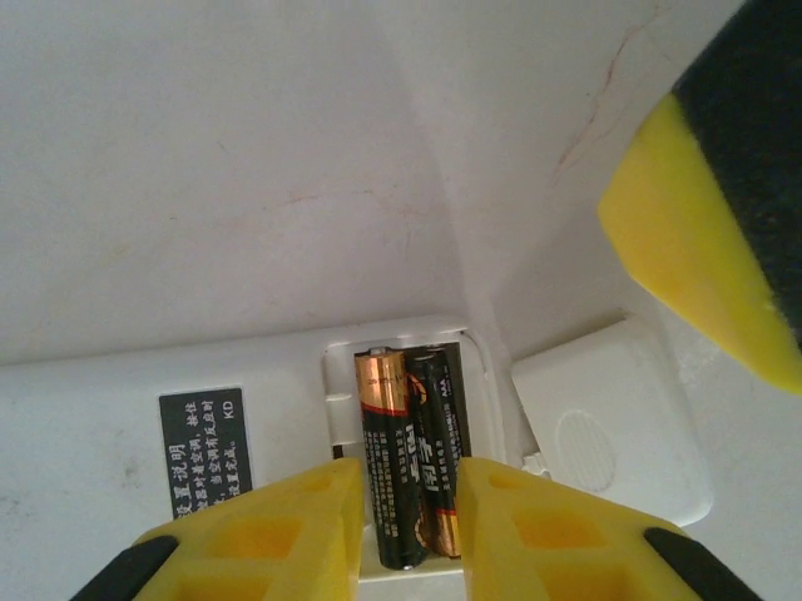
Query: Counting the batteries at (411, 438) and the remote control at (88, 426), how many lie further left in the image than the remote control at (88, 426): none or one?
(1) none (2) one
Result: 1
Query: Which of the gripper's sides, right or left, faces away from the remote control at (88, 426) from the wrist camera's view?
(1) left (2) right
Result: 2
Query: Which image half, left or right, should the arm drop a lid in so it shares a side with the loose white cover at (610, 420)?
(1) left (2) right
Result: 2
